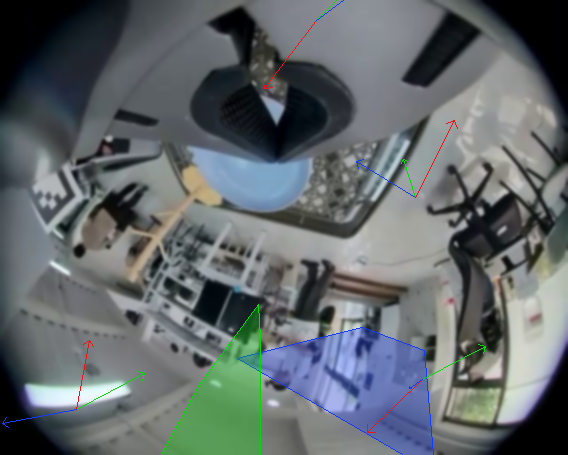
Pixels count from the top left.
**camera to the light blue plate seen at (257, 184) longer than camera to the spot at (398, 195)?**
no

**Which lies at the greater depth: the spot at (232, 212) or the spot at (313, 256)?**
the spot at (313, 256)

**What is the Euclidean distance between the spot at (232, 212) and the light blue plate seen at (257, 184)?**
~1.40 metres

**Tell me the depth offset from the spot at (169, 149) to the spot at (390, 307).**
~1.81 metres

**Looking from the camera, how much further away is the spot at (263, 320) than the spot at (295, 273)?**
~0.49 metres

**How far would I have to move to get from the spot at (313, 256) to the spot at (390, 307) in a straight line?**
~2.28 metres

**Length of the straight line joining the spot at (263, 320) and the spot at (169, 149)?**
~3.48 metres

